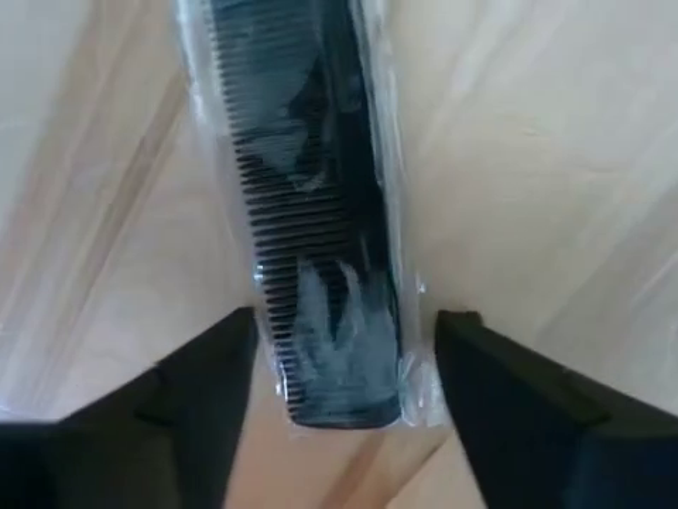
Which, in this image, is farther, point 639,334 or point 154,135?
point 639,334

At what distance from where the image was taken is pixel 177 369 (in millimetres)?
71

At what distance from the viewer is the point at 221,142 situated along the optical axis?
81mm

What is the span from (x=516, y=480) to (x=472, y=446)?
0.01m

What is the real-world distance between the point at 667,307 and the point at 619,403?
0.147 ft

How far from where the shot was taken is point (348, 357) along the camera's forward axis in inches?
3.69

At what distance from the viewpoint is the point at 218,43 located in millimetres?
75

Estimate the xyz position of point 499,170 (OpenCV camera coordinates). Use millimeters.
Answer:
(30, -16, 88)

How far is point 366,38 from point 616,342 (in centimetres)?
8.3

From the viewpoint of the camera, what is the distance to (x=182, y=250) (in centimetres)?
9.1

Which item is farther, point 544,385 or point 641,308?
point 641,308

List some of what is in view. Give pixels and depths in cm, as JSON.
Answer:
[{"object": "wrapped comb", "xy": [308, 212], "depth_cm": 8.3}]

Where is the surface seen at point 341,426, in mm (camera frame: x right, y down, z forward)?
(0, 37, 100)

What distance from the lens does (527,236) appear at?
3.67 inches

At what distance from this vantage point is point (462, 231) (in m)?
0.09

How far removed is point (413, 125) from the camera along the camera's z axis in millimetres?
84

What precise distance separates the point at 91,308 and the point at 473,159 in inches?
3.31

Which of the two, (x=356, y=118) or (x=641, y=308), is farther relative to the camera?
(x=641, y=308)
